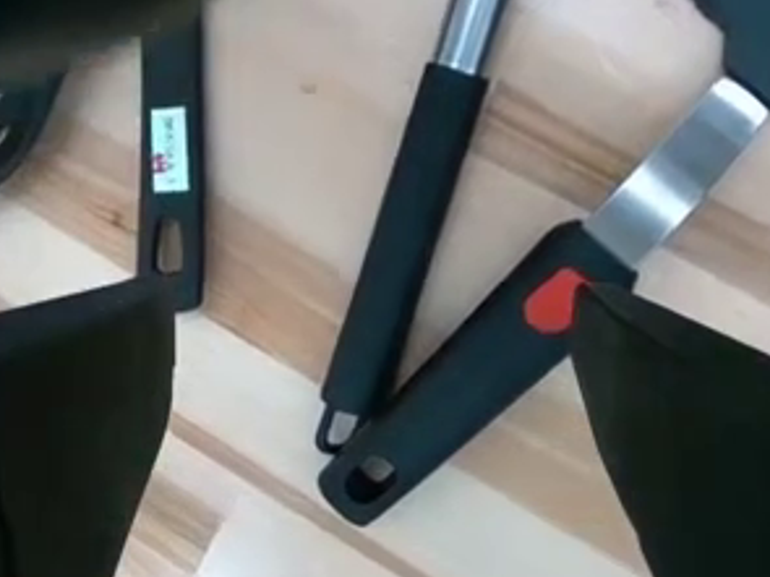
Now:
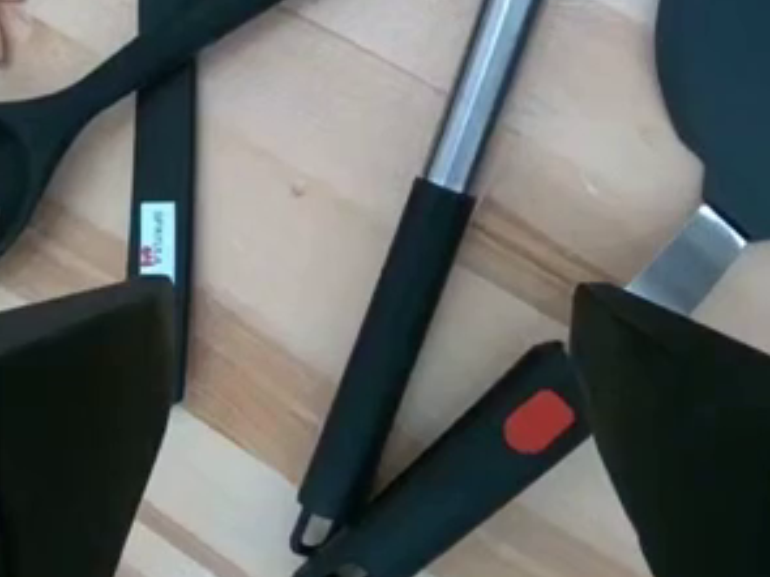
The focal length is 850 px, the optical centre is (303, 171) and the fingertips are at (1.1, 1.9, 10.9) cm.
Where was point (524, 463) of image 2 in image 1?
[544, 346]
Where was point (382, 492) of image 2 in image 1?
[405, 383]
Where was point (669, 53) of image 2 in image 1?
out of view
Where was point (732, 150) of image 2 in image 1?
[752, 16]
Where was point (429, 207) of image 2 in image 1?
[440, 98]
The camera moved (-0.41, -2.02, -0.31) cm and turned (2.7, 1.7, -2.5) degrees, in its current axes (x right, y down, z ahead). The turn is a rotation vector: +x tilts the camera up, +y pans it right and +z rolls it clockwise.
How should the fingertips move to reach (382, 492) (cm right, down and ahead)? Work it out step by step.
Same point in image 1: (405, 383)
Lens distortion: small
Corrected for the turn = (405, 383) rotated by (-2.7, -1.7, 2.5) degrees = (370, 429)
Disparity in y = 429 - 492 = -63 px
Pixels from centre = 429 - 171 = 258 px
Depth = (focal length · move down - pixels from centre · move ahead) / disparity = (850 · (-2.02) - 258 · (-0.31)) / (-63) = (-1717 - (-79.98)) / (-63) = -1637.02 / (-63) = 26.0 cm
Right of the camera = (x - centre x) · depth / focal length = (382 - 303) · 26.0 / 850 = 2.4 cm
Down from the camera = (y - centre y) · depth / focal length = (492 - 171) · 26.0 / 850 = 9.8 cm
Offset = (right, down, depth) - fingertips = (2.4, 9.8, 26.0) - (1.1, 1.9, 10.9) = (1.3, 7.9, 15.1) cm
Is that point where the fingertips would close? no
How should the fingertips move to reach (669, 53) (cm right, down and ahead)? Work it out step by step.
Same point in image 1: out of view, so can't triangulate
Depth by eye ≈ 23.7 cm
Right of the camera = (x - centre x) · depth / focal length = (669 - 303) · 23.7 / 850 = 10.2 cm
Down from the camera = (y - centre y) · depth / focal length = (53 - 171) · 23.7 / 850 = -3.3 cm
Offset = (right, down, depth) - fingertips = (10.2, -3.3, 23.7) - (1.1, 1.9, 10.9) = (9.1, -5.2, 12.8) cm
Is that point where the fingertips would close? no
